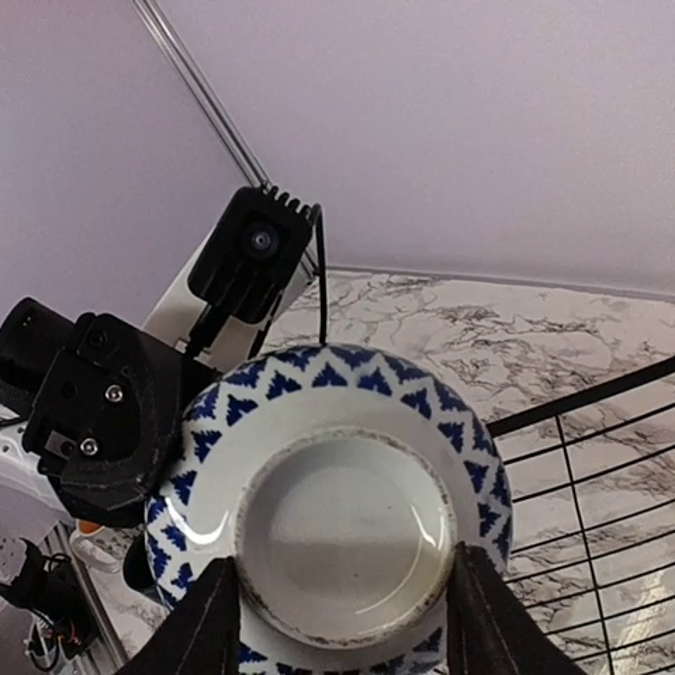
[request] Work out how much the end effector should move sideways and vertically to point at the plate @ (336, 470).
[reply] right by 0 mm and up by 21 mm
